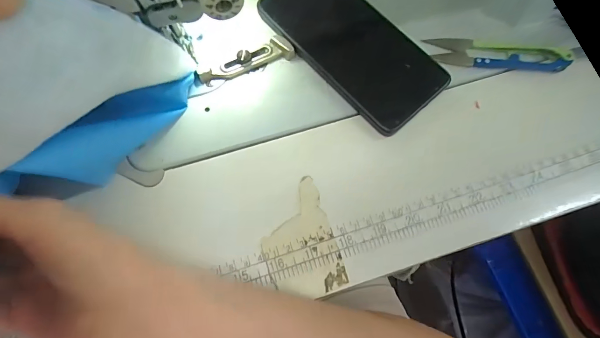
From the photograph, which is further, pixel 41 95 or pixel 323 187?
pixel 323 187

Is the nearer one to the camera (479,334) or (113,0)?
(113,0)

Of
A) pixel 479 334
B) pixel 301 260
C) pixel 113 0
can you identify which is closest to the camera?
pixel 113 0

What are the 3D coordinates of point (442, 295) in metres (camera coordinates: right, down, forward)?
(0.289, 0.257, 0.673)

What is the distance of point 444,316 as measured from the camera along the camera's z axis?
0.672 meters

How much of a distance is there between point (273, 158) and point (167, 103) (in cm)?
9.2

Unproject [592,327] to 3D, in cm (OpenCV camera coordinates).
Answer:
(40.1, 21.6, 45.2)

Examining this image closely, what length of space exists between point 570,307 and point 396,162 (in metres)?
0.392

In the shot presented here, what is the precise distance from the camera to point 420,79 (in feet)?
0.899

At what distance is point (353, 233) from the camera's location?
240 millimetres

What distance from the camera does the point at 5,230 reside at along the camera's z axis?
0.503ft

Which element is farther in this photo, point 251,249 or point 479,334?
point 479,334

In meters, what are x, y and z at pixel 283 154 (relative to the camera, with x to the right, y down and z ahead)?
(-0.013, -0.011, 0.257)

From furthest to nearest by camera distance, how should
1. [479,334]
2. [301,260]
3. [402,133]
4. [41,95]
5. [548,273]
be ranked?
[479,334] → [548,273] → [402,133] → [301,260] → [41,95]

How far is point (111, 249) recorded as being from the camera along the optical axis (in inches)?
6.35

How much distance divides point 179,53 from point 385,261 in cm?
20.0

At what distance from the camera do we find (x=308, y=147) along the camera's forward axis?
0.258 metres

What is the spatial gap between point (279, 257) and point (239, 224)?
3.7 centimetres

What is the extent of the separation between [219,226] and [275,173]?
0.056 meters

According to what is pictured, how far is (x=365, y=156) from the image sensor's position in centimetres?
25.8

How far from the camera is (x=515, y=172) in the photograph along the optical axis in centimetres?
25.0

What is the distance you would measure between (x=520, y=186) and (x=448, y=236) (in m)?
0.070

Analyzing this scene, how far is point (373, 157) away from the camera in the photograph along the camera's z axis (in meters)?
0.258
